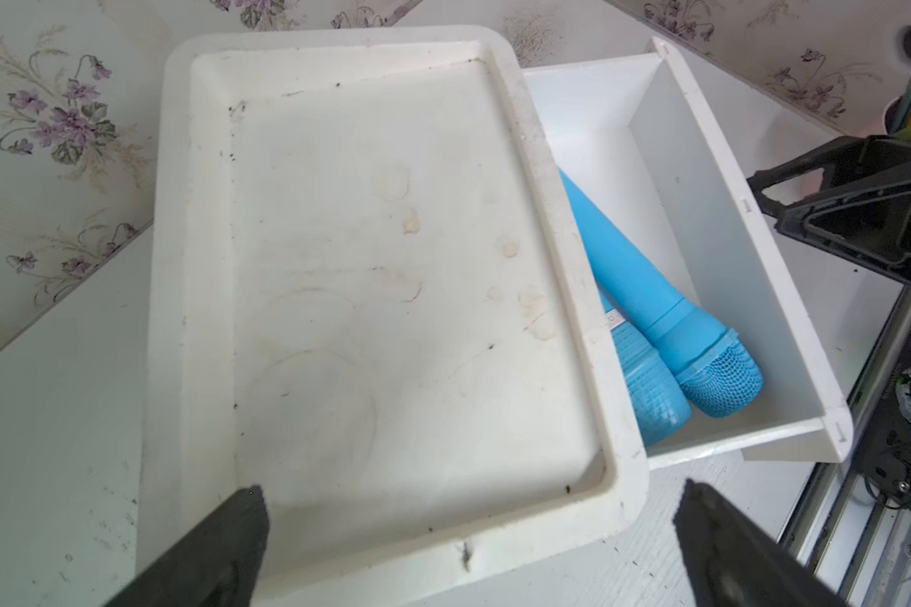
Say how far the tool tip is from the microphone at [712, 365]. 20.3 centimeters
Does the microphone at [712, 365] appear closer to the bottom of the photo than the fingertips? no
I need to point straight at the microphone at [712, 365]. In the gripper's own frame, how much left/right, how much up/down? 13.7 centimeters right, then 7.0 centimeters down
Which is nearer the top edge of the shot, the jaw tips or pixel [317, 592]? the jaw tips
